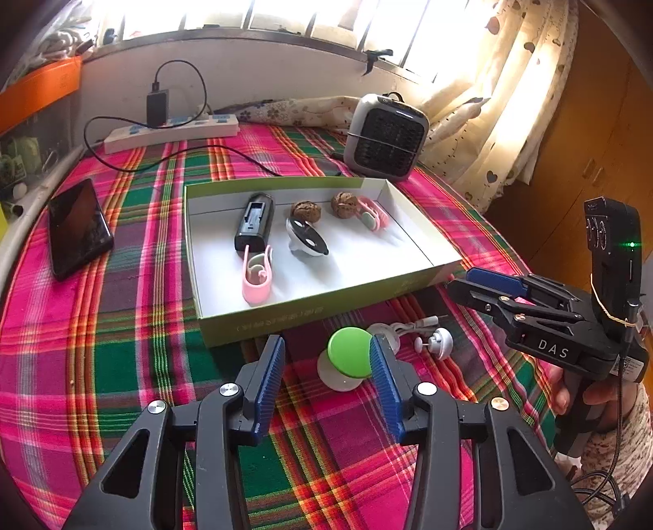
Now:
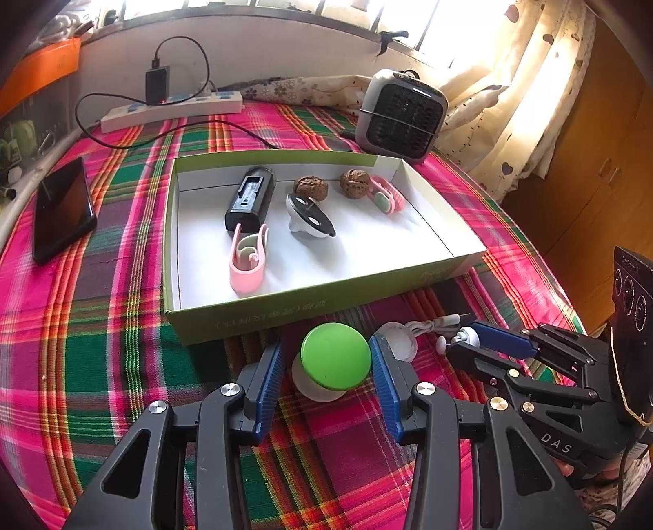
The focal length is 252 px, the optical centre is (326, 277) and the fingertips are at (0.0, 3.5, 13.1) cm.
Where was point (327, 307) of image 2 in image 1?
[324, 313]
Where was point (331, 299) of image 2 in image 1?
[327, 306]
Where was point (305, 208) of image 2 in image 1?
[302, 230]
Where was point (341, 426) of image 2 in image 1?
[340, 408]
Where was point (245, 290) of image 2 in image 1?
[256, 301]
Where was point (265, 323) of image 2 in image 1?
[275, 326]
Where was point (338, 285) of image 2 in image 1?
[332, 294]
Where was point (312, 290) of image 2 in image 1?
[311, 299]
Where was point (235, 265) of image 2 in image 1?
[248, 280]
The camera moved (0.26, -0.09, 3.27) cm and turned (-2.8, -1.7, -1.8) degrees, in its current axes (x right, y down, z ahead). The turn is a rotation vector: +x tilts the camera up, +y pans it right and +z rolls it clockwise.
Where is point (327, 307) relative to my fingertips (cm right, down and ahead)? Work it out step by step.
Same point in image 1: (324, 313)
Lens distortion: small
Corrected for the turn = (324, 313) rotated by (2.8, 1.7, 1.8) degrees = (331, 301)
Shift in y = 301 − 307 = -6 px, too small to triangulate
Depth ≈ 14.3 cm
Right of the camera = (x − centre x) × depth ÷ focal length = (327 − 326) × 14.3 ÷ 252 = 0.1 cm
Down from the camera = (y − centre y) × depth ÷ focal length = (307 − 277) × 14.3 ÷ 252 = 1.7 cm
From the fingertips = (right, down, depth) − fingertips = (0.1, 1.7, 14.3) − (0.0, 3.5, 13.1) = (0.1, -1.8, 1.2) cm
Would the fingertips close on that exact spot? no
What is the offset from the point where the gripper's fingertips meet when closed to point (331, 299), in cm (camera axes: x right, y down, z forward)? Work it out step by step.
Same point in image 1: (327, 306)
Lens distortion: small
Corrected for the turn = (327, 306) rotated by (2.8, 1.7, 1.8) degrees = (334, 294)
Shift in y = 294 − 299 = -5 px, too small to triangulate
Depth ≈ 13.5 cm
Right of the camera = (x − centre x) × depth ÷ focal length = (331 − 326) × 13.5 ÷ 252 = 0.3 cm
Down from the camera = (y − centre y) × depth ÷ focal length = (299 − 277) × 13.5 ÷ 252 = 1.2 cm
From the fingertips = (right, down, depth) − fingertips = (0.3, 1.2, 13.5) − (0.0, 3.5, 13.1) = (0.3, -2.3, 0.4) cm
Would the fingertips close on that exact spot? no
